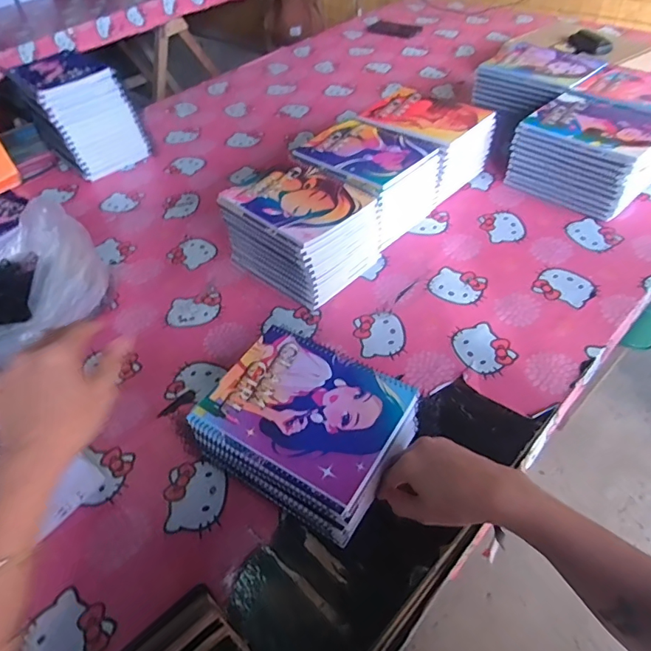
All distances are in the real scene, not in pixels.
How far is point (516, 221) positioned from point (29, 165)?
3.616 ft

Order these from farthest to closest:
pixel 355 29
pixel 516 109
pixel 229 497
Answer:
pixel 355 29 → pixel 516 109 → pixel 229 497

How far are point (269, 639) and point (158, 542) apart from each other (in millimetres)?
157

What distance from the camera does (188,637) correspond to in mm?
368

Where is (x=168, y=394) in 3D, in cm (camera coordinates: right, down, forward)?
(-20.9, 9.2, 65.0)

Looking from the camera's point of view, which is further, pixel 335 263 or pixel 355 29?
pixel 355 29

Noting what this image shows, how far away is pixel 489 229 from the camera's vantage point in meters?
0.846

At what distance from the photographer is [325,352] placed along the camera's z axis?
0.565 meters

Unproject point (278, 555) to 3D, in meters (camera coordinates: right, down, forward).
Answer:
(-0.048, 0.237, 0.502)

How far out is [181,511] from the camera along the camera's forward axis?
1.786 feet

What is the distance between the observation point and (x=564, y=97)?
0.907m

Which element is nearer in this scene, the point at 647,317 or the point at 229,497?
the point at 229,497

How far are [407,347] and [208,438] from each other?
0.975 feet

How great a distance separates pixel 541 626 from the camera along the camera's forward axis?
1.217m

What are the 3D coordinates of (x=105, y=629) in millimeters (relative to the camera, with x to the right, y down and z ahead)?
(-212, 292, 468)

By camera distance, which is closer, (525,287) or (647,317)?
(525,287)

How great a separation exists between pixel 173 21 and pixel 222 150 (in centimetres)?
165.4

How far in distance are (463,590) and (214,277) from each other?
3.470ft

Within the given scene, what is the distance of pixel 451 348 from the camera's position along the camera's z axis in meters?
0.668

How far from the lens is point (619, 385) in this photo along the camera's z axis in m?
1.663

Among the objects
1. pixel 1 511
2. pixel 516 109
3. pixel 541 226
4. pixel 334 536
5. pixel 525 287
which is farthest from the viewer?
pixel 516 109

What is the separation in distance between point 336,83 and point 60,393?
1.233 meters

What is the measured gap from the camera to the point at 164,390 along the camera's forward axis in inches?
25.86
